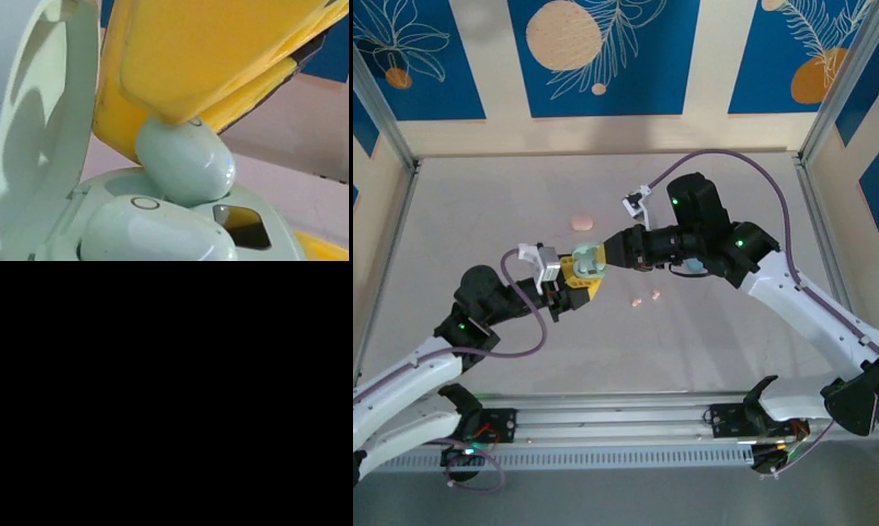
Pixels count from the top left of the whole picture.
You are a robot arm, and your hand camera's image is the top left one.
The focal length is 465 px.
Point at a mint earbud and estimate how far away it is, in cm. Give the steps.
Pixel: (187, 162)
Edges: (149, 116), (219, 198)
Span in pixels = sqrt((219 - 149)^2 + (198 - 116)^2) = 108 px
Physical span: about 2.0 cm
Depth = focal length * physical span / span in pixels = 465 * 2.0 / 108 = 8.6 cm
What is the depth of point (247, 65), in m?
0.078
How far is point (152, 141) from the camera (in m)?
0.086
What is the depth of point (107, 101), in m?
0.099
